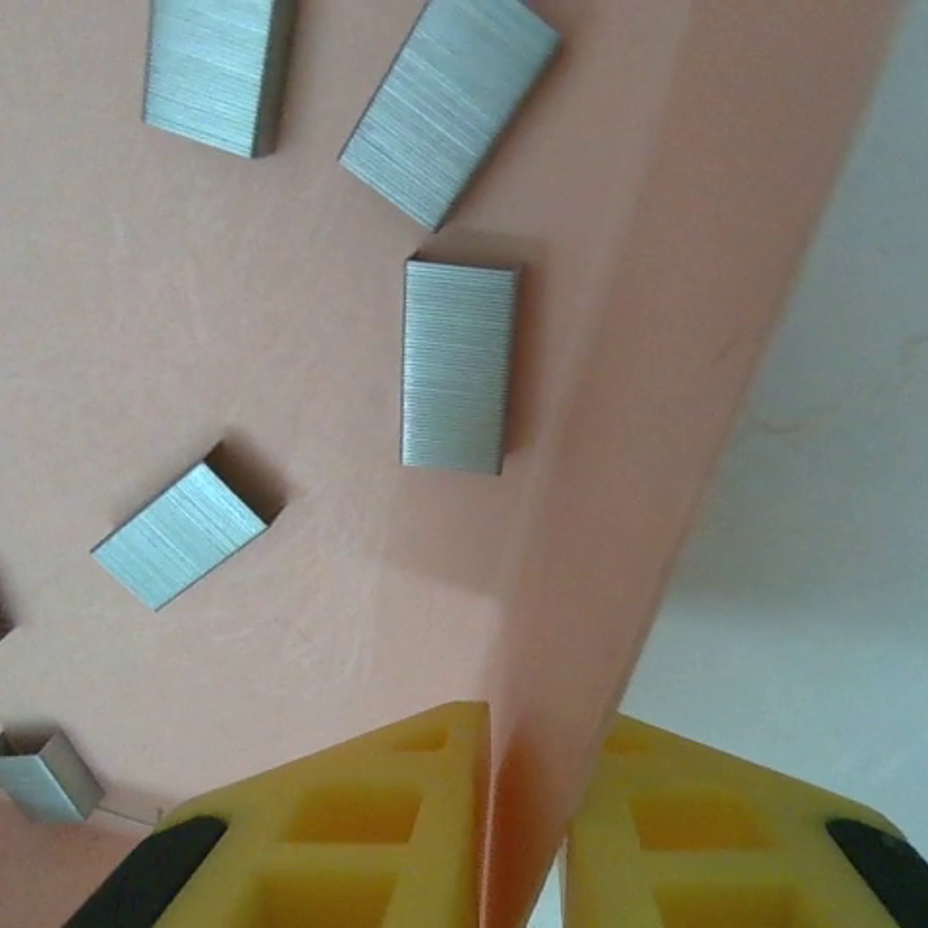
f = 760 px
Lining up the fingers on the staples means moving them 8 millimeters to the left and 43 millimeters up.
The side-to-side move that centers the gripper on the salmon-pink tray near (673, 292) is 13 millimeters to the right.
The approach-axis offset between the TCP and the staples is 14 millimeters.
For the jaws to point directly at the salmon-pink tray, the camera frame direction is up.
